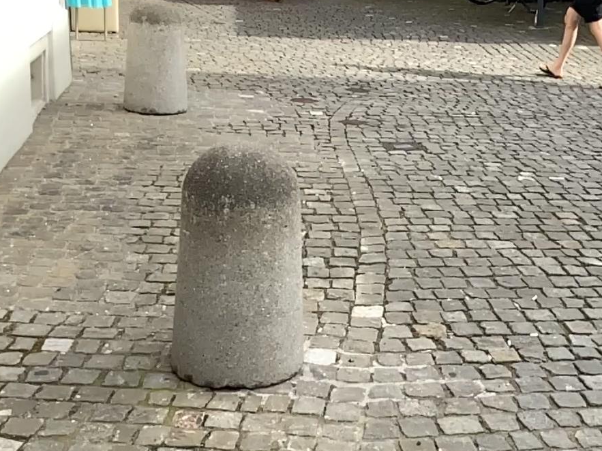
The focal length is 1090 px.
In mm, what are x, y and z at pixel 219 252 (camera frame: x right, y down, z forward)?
(-225, 76, 3087)

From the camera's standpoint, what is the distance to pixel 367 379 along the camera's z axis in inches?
128

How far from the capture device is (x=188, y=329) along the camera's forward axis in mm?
3195

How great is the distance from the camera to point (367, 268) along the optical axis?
424 cm

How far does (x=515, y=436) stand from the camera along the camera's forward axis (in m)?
2.90

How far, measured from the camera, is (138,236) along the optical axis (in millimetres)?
4538

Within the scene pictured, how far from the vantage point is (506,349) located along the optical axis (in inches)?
137

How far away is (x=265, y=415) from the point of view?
3013mm

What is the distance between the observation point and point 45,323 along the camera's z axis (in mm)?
3604

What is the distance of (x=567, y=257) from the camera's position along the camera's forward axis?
14.5 feet
